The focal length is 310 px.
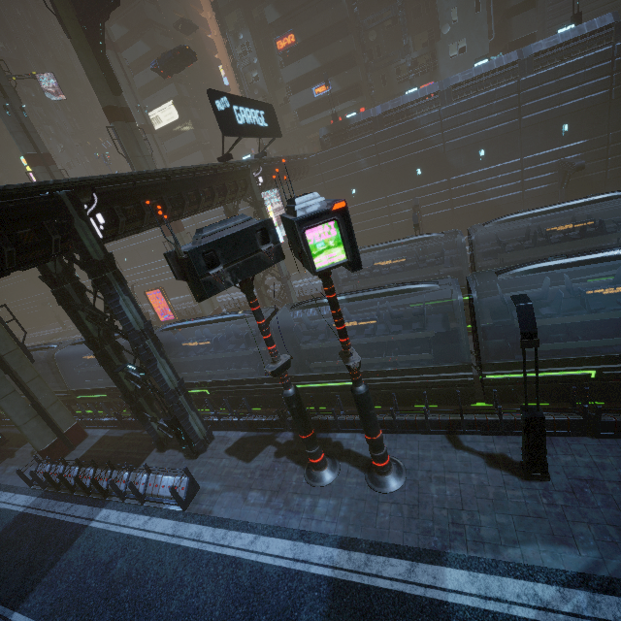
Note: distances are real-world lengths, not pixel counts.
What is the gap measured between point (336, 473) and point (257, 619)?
453cm

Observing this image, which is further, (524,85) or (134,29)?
(134,29)

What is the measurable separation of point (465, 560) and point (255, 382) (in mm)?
10460

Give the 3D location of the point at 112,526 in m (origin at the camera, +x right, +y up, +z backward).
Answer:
(-7.98, -8.68, -12.48)

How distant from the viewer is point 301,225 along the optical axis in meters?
6.31

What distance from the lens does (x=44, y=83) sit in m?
54.3

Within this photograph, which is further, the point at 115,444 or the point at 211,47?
the point at 211,47

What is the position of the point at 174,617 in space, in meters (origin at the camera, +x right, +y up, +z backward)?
(-3.92, -8.83, -8.93)

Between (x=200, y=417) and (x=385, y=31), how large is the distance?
46.5 metres

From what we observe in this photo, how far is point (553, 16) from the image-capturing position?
30547mm

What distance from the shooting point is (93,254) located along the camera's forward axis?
36.9 feet

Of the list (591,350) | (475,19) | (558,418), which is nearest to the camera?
(558,418)

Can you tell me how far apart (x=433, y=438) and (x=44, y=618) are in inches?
562

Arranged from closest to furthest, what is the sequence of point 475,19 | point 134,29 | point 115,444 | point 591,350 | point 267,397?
point 591,350 < point 267,397 < point 115,444 < point 475,19 < point 134,29

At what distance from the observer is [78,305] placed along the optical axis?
12.4 meters

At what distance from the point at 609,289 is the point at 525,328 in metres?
4.23

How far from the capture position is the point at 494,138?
27.6 meters

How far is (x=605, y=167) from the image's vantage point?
1030 inches

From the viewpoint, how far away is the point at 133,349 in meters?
12.7

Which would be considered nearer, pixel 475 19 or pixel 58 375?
pixel 58 375

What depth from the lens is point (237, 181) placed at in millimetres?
19594

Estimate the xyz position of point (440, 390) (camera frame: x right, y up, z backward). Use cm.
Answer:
(524, -324, -1255)

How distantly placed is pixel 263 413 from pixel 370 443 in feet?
29.5
